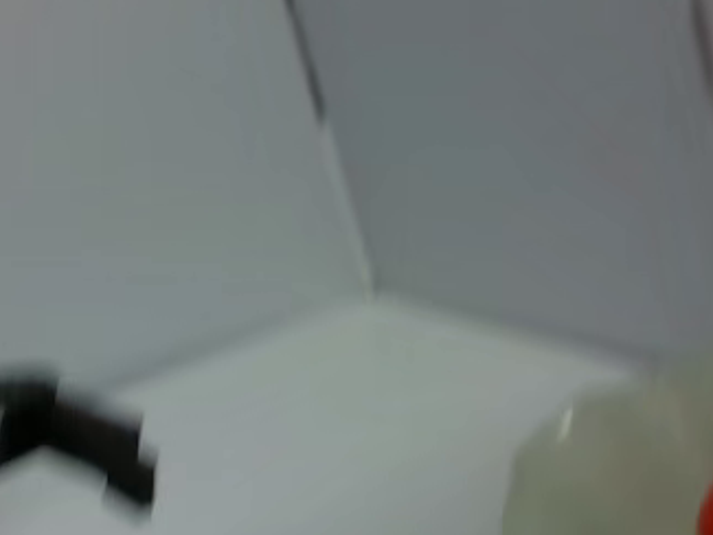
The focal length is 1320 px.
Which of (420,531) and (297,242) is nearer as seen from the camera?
(420,531)

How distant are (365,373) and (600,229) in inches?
7.17

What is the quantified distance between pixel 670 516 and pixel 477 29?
0.331 meters

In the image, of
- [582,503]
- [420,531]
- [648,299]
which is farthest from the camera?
[648,299]

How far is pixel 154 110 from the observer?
928 mm

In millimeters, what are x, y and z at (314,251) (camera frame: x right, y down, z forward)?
(-31, -12, 1003)

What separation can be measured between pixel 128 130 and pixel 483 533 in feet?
1.436

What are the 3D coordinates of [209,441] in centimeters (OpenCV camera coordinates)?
(-8.8, 10.5, 79.6)

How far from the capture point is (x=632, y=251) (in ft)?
2.415

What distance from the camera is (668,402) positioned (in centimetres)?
59.3

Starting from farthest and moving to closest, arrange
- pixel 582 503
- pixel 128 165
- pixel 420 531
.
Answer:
pixel 128 165 → pixel 420 531 → pixel 582 503

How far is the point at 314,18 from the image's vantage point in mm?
947

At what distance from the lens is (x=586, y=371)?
2.521 ft

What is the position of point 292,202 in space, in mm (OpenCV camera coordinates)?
(-47, -48, 989)

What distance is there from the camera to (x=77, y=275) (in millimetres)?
920

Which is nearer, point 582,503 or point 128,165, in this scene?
point 582,503

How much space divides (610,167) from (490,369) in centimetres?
15.0

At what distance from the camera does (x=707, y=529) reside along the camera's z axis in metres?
0.497

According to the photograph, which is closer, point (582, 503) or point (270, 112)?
point (582, 503)

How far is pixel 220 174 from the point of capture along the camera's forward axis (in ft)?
3.144

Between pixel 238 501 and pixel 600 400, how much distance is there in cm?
21.6

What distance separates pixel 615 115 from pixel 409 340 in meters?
0.244

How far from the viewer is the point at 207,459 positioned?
2.538 ft
